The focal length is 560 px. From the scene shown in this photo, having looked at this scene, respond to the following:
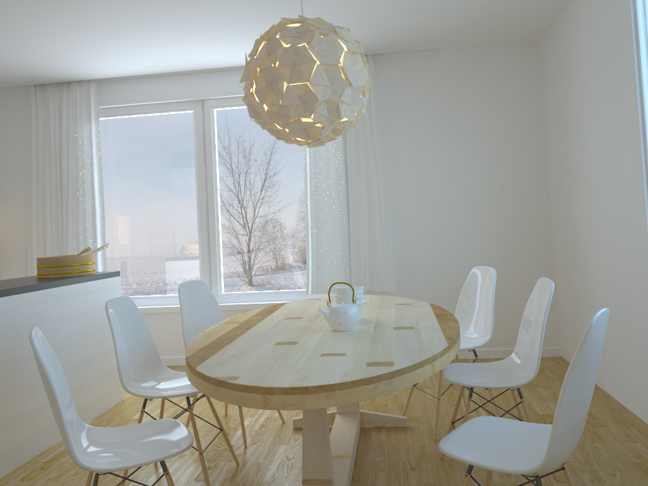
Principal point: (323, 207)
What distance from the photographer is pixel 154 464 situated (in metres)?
2.92

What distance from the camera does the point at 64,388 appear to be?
6.56ft

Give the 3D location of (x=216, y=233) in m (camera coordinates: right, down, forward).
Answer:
(-1.00, 0.25, 5.25)

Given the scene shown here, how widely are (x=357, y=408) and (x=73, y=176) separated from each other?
11.7 ft

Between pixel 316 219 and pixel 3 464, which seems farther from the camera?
pixel 316 219

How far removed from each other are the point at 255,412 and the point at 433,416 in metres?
1.14

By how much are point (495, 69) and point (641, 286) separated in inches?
96.6

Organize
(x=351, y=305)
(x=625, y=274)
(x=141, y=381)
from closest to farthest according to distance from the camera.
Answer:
1. (x=351, y=305)
2. (x=141, y=381)
3. (x=625, y=274)

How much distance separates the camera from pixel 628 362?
333 cm

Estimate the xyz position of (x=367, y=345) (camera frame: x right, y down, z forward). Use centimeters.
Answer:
(16, 52, 213)

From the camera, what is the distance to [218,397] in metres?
1.74

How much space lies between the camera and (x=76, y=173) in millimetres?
5282

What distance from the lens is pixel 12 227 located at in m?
5.42

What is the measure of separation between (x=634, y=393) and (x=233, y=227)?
11.3 ft

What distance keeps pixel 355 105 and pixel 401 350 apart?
46.6 inches

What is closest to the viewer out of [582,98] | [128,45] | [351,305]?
[351,305]

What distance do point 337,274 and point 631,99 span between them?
2670 mm

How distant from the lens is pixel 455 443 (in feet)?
5.90

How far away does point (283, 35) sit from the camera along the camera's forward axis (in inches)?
99.2

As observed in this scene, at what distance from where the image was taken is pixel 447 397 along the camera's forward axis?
12.4 feet

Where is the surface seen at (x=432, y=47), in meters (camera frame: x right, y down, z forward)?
(0.94, -1.39, 4.86)

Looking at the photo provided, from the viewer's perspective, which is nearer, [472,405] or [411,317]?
[411,317]

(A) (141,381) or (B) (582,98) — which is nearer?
(A) (141,381)
